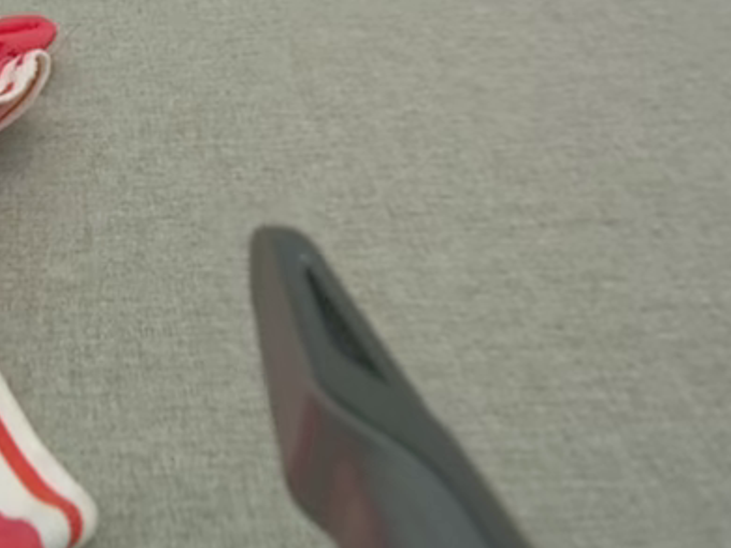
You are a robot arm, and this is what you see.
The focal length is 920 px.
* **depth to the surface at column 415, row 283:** 217 millimetres
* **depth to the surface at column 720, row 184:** 260 millimetres
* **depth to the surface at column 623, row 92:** 287 millimetres
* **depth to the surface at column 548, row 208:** 243 millimetres
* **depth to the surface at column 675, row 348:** 215 millimetres
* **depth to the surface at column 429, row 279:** 218 millimetres
